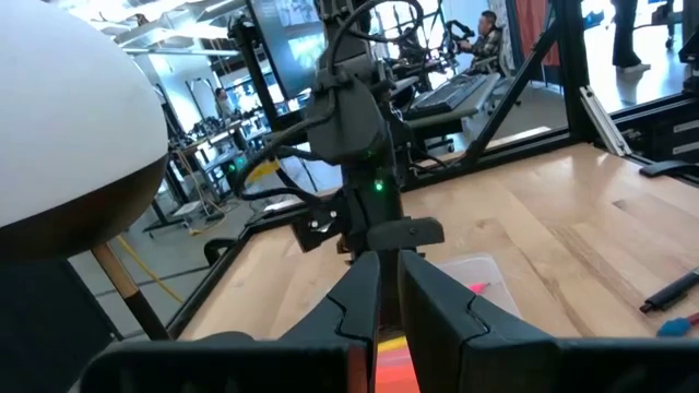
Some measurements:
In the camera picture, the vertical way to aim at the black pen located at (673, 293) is down.
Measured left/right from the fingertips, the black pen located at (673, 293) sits 10.8 inches right.
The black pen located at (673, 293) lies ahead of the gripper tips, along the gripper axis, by 6.6 inches.
